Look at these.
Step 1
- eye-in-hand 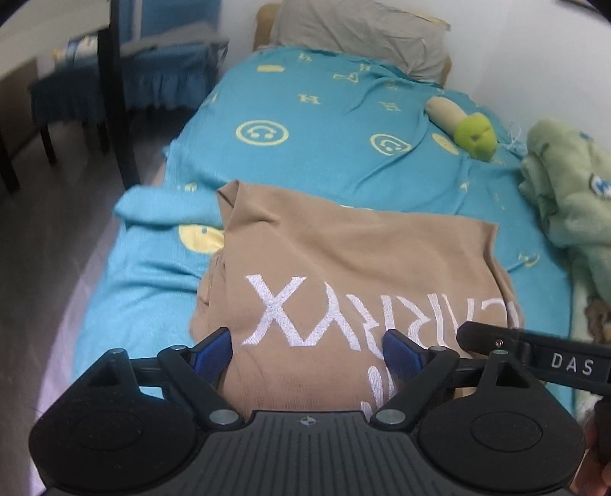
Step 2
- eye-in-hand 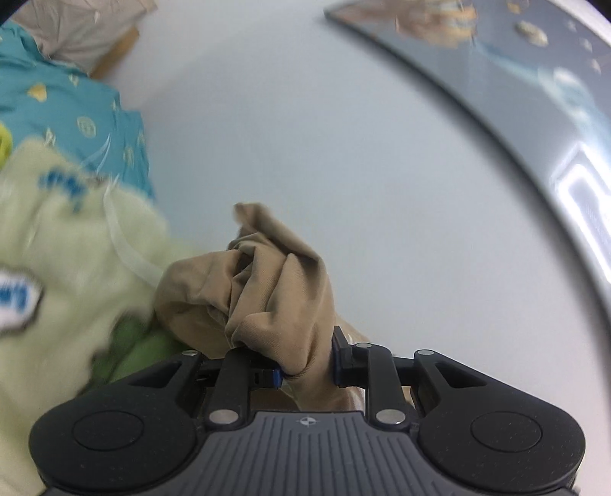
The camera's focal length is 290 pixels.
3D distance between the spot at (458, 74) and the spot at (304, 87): 39.4 centimetres
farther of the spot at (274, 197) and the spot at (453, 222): the spot at (274, 197)
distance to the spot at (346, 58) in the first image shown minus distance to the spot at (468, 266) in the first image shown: 56.3 centimetres
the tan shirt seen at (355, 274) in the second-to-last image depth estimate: 19.1 centimetres
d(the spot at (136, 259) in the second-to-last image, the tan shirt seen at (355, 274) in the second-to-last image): 18.8 centimetres
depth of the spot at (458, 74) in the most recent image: 48.7 centimetres
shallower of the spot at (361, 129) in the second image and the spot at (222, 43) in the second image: the spot at (361, 129) in the second image
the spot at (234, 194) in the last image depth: 63.1 centimetres
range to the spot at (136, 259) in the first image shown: 22.2 centimetres
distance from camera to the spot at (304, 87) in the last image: 64.0 centimetres
